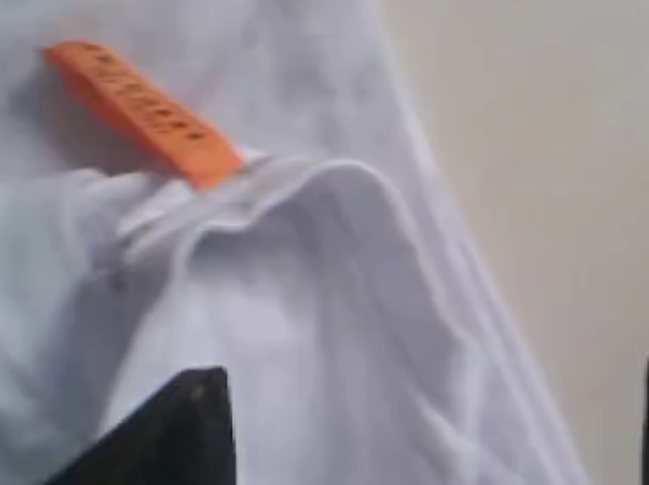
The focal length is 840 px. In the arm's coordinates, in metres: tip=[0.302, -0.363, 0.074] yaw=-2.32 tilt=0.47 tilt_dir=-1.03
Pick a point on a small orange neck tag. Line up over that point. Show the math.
Small orange neck tag: at (145, 117)
Where the gripper would land: (385, 368)
Offset right in the picture ~ -0.055 m
Offset up in the picture ~ 0.057 m
Picture right, in the arm's axes = (cos(yaw), sin(yaw)) = (cos(-2.32), sin(-2.32)) = (-0.681, -0.732)
Picture up, in the arm's axes = (-sin(yaw), cos(yaw)) = (0.732, -0.681)
Move = offset right * picture right + offset up * picture up = -0.055 * (-0.681, -0.732) + 0.057 * (0.732, -0.681) = (0.079, 0.001) m
Target = tip + move = (0.302, -0.363) + (0.079, 0.001) = (0.381, -0.362) m
Length of the move = sqrt(0.079**2 + 0.001**2) = 0.079 m
Lined up already (within 0.02 m)? 0.079 >= 0.02, so no
